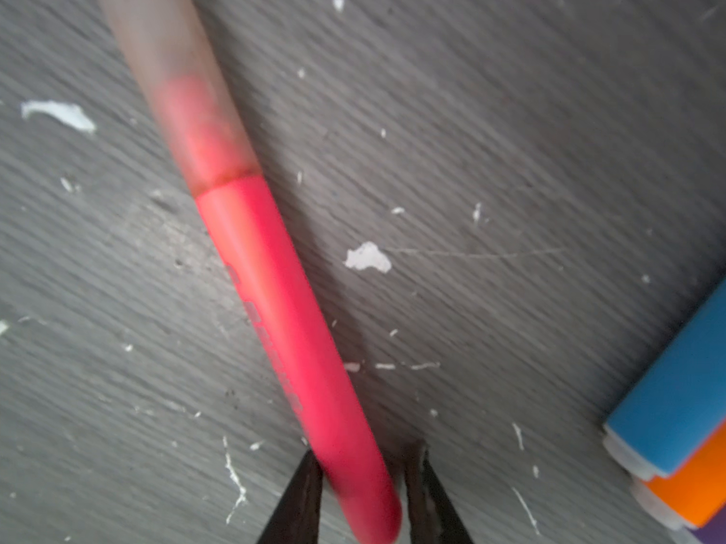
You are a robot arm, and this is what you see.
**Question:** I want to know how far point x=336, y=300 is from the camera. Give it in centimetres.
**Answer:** Close to 8.3 cm.

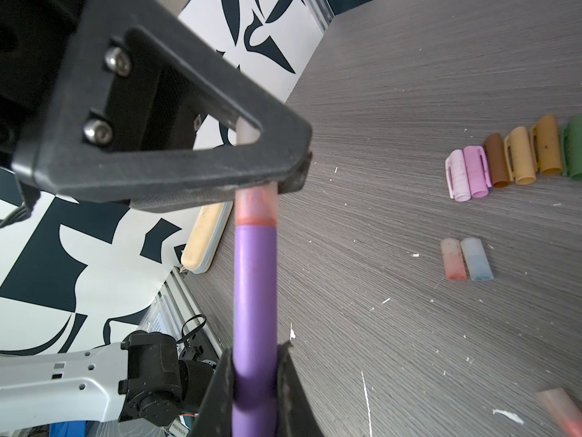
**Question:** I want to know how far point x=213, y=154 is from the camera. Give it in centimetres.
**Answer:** Close to 7.0 cm.

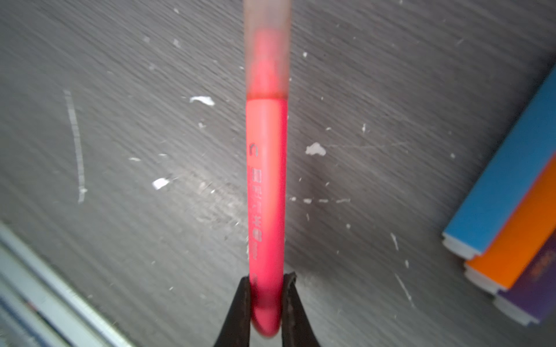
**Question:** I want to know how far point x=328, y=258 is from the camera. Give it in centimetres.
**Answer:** Close to 11.7 cm.

